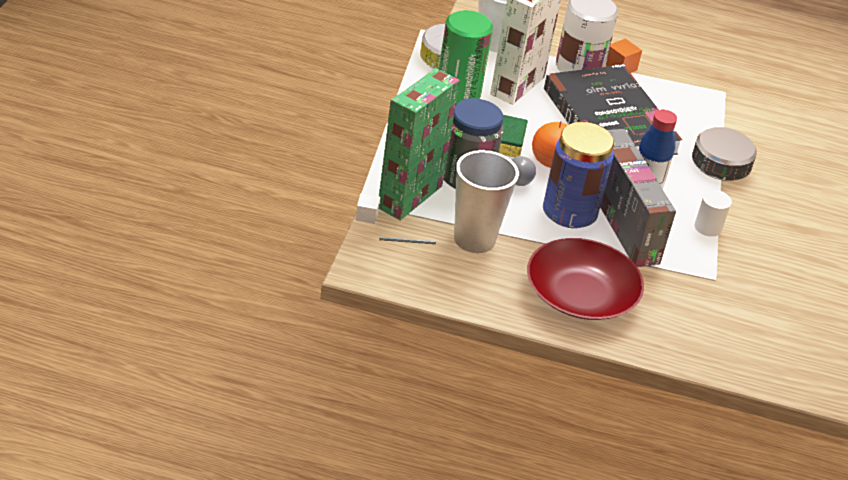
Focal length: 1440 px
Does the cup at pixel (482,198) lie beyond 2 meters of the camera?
nope

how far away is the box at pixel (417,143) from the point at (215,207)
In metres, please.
1.16 meters

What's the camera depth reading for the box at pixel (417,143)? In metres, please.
1.77 meters

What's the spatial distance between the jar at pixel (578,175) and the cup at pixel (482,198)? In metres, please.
0.14 meters

